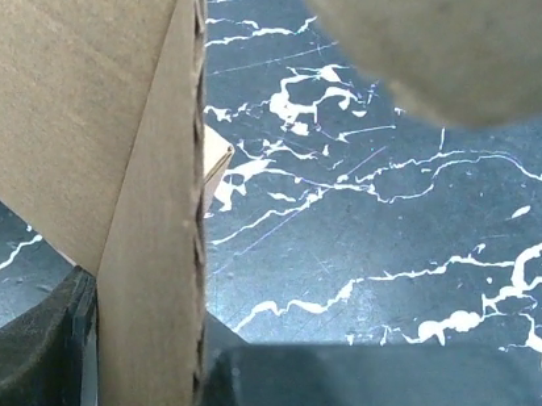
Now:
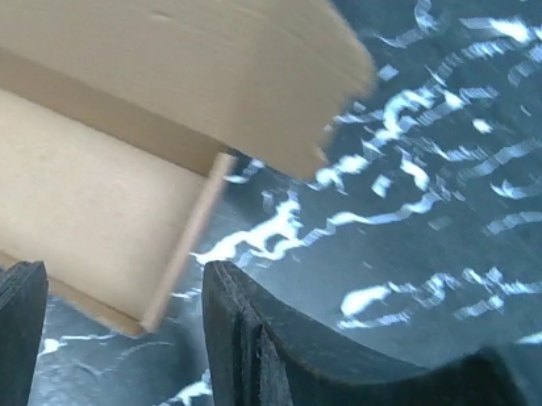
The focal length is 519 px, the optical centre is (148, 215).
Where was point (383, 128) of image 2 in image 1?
[508, 282]
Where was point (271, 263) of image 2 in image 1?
out of view
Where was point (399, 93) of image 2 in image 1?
[533, 242]
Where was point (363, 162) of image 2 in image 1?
[478, 321]
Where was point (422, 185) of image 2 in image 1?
out of view
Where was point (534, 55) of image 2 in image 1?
out of view
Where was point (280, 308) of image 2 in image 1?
on the gripper
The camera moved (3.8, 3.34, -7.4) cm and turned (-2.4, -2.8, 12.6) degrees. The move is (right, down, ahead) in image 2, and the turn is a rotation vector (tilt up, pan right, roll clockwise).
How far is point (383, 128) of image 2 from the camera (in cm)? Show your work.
In image 1: (508, 282)
Lens distortion: too large to triangulate
Depth by eye ~ 29.3 cm
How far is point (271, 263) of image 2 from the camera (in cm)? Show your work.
In image 1: out of view, so can't triangulate
Depth by eye ~ 28.0 cm
